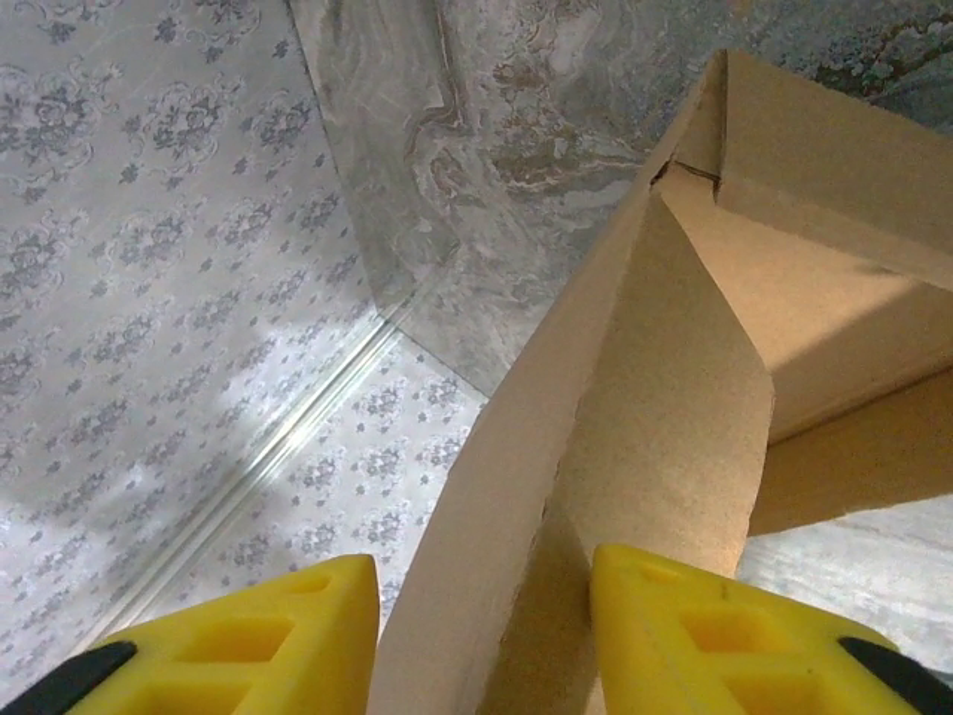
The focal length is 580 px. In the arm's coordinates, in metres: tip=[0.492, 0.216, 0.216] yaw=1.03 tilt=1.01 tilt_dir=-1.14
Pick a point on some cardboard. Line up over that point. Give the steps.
Cardboard: pixel (679, 298)
Going straight down, the gripper lands at: (573, 469)
Gap right in the picture ≈ -0.005 m (measured in the arm's xy plane; from this camera angle, the point appears right of the landing spot)
Gap up in the picture ≈ -0.016 m (measured in the arm's xy plane; from this camera angle, the point appears above the landing spot)
Picture right, in the arm's axes = (cos(yaw), sin(yaw)) = (cos(1.03), sin(1.03)) = (0.515, 0.857)
Picture up, in the arm's axes = (-sin(yaw), cos(yaw)) = (-0.857, 0.515)
Move = gap right · picture right + gap up · picture up = -0.005 · (0.515, 0.857) + (-0.016) · (-0.857, 0.515) = (0.011, -0.013) m
Target = tip + move = (0.492, 0.216) + (0.011, -0.013) = (0.503, 0.203) m
Distance to move = √(0.011² + (-0.013)²) = 0.017 m
Already lined up (within 0.02 m)? 0.017 < 0.02, so yes
